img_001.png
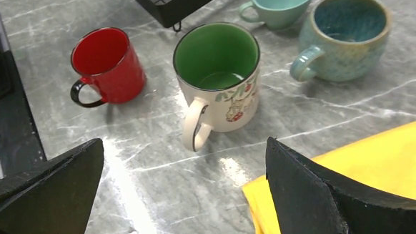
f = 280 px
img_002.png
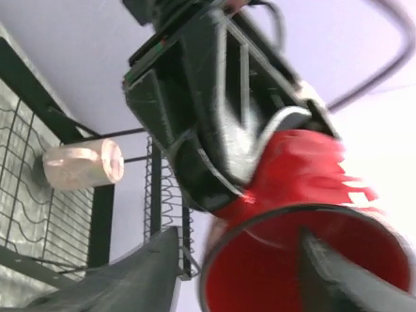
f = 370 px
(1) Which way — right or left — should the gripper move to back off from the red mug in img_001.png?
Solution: right
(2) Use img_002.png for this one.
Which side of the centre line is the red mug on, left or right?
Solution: right
